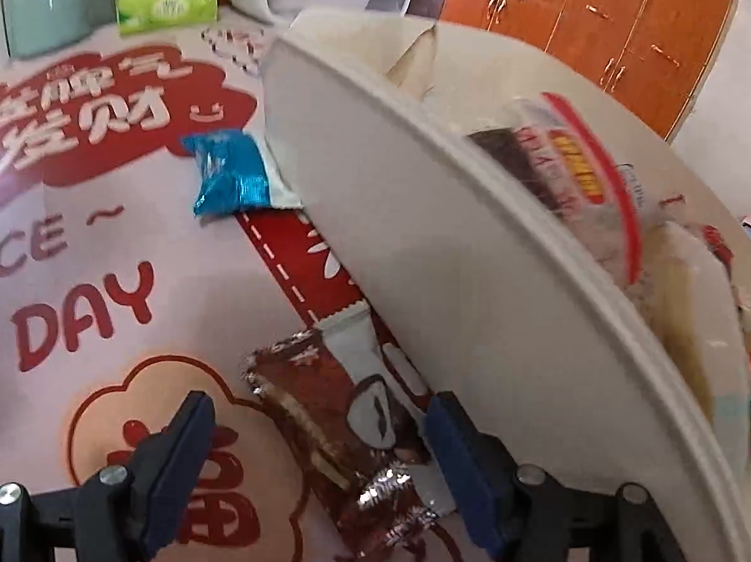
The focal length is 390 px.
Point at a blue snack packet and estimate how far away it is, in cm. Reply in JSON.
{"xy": [228, 173], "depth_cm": 17.0}
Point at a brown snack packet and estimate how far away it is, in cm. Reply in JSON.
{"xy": [338, 430], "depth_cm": 12.1}
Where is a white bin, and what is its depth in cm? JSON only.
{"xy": [446, 252], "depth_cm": 10.4}
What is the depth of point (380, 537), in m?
0.104
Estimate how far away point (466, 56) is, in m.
0.226
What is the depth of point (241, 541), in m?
0.101
